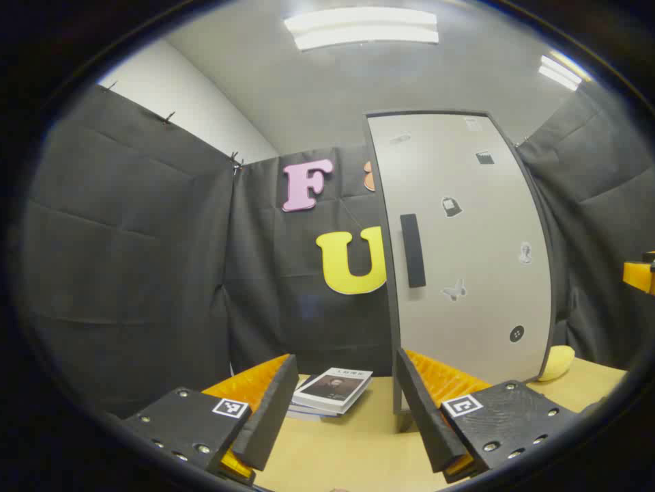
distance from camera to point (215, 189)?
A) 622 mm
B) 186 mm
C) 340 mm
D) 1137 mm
D
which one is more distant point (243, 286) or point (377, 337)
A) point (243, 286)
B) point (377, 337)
A
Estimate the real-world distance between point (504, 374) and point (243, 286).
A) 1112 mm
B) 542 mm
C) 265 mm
A
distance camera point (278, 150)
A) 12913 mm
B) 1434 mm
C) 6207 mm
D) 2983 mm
D
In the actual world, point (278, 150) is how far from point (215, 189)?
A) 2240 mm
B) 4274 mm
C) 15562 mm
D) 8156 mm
A
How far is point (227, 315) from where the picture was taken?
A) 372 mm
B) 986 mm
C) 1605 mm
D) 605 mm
B
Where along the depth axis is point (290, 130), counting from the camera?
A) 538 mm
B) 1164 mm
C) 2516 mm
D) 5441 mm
C
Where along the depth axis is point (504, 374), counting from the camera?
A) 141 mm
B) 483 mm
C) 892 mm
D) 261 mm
D
